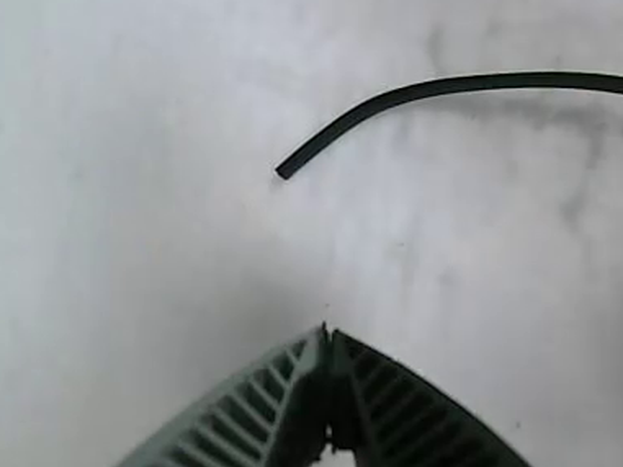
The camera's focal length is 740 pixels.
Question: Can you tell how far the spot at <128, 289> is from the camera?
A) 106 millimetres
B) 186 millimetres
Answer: B)

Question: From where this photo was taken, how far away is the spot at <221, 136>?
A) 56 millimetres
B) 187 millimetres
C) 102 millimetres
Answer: B)

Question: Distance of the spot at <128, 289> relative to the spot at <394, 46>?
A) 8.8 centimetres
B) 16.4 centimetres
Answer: A)

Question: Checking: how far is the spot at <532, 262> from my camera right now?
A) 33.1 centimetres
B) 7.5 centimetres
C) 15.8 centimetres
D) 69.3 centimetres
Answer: C)

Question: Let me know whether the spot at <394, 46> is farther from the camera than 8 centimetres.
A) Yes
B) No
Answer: A)

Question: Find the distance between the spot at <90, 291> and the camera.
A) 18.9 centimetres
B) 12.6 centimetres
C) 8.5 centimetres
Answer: A)

